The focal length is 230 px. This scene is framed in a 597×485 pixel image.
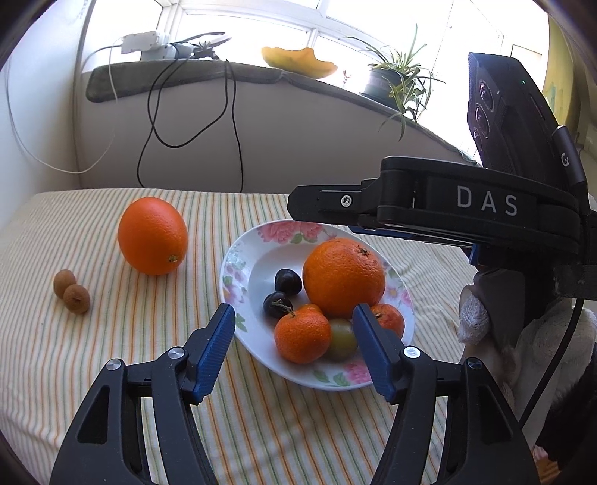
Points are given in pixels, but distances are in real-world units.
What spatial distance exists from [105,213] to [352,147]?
1.710ft

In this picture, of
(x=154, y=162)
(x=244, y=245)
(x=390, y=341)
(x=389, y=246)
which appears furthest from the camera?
(x=154, y=162)

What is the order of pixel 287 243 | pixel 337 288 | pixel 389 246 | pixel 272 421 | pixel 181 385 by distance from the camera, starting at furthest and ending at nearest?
1. pixel 389 246
2. pixel 287 243
3. pixel 337 288
4. pixel 272 421
5. pixel 181 385

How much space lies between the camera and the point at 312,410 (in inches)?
5.18

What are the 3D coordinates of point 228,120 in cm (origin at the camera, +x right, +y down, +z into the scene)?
(-13.0, -25.5, 39.5)

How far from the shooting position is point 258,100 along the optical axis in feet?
1.26

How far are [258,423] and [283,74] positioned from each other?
1.663ft

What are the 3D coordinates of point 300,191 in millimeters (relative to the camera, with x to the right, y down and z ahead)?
(3, -29, 113)

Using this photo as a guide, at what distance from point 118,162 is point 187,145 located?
167 mm

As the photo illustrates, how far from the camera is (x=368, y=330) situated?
3.71 inches

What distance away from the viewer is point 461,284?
0.30m

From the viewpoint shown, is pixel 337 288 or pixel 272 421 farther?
pixel 337 288

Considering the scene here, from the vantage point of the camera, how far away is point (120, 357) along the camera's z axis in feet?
0.39

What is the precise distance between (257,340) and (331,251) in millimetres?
87

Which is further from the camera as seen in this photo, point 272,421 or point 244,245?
point 244,245

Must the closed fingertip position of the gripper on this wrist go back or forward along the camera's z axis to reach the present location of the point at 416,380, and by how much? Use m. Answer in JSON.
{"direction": "back", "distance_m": 0.072}

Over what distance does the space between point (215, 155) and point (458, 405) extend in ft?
1.69

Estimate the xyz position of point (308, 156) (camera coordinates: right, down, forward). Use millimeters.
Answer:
(34, -212, 502)

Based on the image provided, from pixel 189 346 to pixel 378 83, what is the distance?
0.65 metres

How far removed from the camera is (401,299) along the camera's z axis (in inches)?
7.99

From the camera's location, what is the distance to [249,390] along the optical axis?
0.437ft

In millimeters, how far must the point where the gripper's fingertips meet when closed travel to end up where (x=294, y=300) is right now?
67

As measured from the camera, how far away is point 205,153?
0.43m

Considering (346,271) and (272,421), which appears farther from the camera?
(346,271)

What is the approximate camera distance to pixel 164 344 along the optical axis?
0.14 meters

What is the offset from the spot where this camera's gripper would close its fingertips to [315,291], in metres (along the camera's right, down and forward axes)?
(0.017, -0.002, 0.044)

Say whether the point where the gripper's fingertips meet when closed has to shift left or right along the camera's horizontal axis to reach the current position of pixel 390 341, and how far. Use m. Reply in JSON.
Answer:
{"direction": "right", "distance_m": 0.040}
